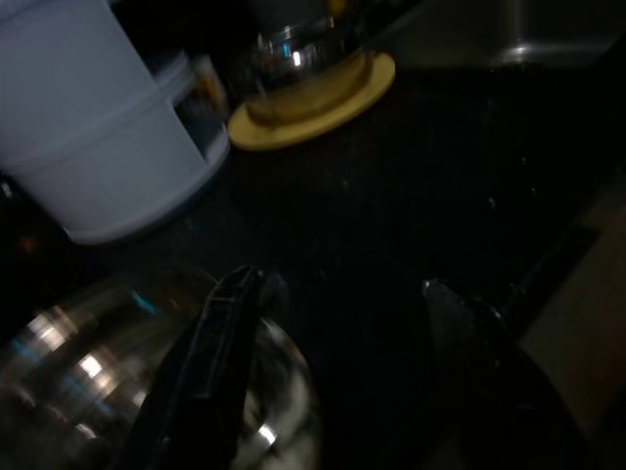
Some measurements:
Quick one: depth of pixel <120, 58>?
0.37 m
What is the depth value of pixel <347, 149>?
0.40 m
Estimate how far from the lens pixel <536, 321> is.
0.23 m
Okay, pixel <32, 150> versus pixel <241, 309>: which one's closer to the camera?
pixel <241, 309>
